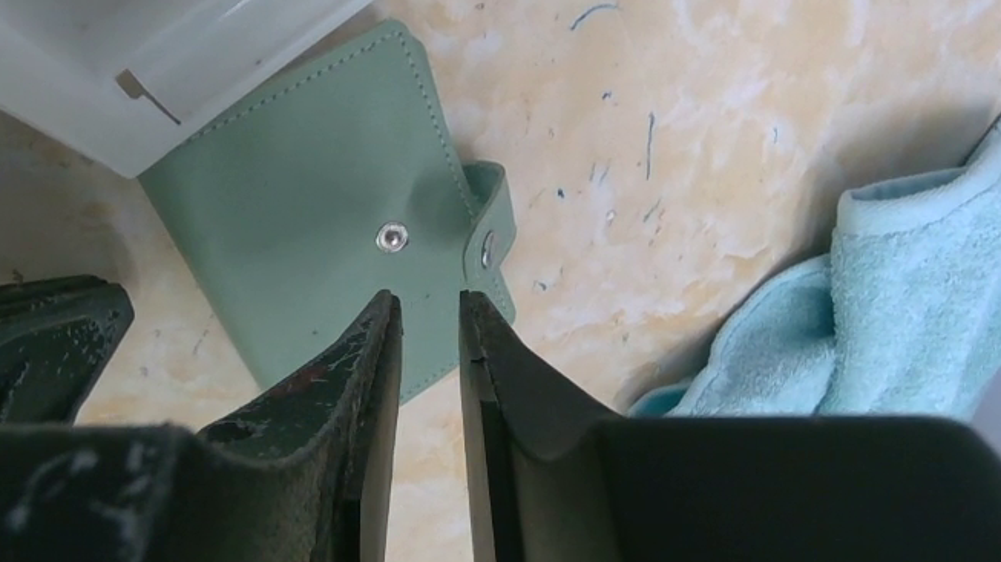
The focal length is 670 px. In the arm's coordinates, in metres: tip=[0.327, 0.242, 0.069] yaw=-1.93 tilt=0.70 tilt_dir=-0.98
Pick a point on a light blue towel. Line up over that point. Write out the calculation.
Light blue towel: pixel (880, 331)
Spot straight below the gripper: (375, 247)
Offset right in the image ≈ 0.223 m
Offset up in the image ≈ -0.070 m
Image right, in the arm's axes = (cos(yaw), sin(yaw)) = (cos(-1.93), sin(-1.93)) = (-0.352, -0.936)
Image up, in the arm's axes = (-sin(yaw), cos(yaw)) = (0.936, -0.352)
Move = offset right × image right + offset up × image up = 0.223 × (-0.352, -0.936) + (-0.070) × (0.936, -0.352) = (-0.144, -0.184) m
Target = tip + move = (0.327, 0.242) + (-0.144, -0.184) = (0.183, 0.058) m
Length of the move = √((-0.144)² + (-0.184)²) = 0.234 m
Lined up before the move (within 0.02 m)? 0.234 ≥ 0.02, so no
